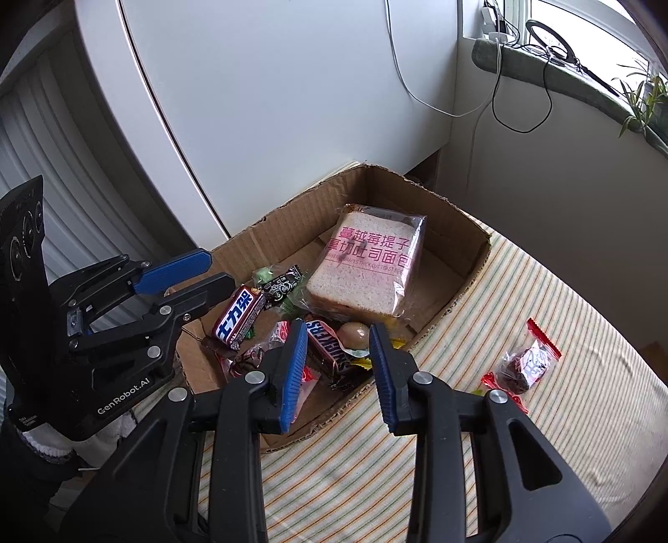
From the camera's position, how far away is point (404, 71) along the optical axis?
0.349 meters

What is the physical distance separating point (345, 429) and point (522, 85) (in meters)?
0.674

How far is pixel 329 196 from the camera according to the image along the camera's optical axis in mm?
272

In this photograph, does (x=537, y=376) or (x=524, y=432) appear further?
(x=537, y=376)

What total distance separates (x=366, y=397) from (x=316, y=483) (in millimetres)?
87

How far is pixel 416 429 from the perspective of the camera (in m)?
0.064

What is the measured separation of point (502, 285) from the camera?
22.8 centimetres

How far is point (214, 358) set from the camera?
0.715 ft

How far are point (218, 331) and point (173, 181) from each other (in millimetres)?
156

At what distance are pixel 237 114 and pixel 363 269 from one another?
0.685ft

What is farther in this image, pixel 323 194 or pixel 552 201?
pixel 552 201

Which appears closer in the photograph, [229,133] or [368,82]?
[229,133]

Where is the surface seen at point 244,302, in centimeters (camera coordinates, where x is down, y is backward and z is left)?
(3.5, -22.4, 8.3)

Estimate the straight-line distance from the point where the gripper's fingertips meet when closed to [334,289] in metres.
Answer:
0.083

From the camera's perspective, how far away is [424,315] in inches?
8.72

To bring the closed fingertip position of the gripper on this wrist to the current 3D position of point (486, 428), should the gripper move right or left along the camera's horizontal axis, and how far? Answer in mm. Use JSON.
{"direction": "right", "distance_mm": 44}

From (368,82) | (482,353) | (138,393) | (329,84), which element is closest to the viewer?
(138,393)

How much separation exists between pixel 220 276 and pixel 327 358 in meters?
0.102

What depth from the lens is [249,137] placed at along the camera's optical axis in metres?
0.256

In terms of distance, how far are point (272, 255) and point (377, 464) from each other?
224 mm

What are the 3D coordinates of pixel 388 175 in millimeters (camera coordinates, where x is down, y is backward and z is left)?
(-94, -260, -57)

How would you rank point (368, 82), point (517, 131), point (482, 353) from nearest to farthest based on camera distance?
point (482, 353)
point (368, 82)
point (517, 131)

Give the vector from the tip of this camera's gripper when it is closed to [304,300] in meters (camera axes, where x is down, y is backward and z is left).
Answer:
(-0.005, -0.086, 0.027)

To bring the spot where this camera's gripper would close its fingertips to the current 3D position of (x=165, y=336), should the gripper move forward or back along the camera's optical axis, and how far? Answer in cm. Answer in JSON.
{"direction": "back", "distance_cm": 2.6}

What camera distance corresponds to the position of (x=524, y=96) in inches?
13.97

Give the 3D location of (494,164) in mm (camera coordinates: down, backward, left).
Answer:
(-254, -532, -406)

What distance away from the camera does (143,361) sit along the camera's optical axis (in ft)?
0.277
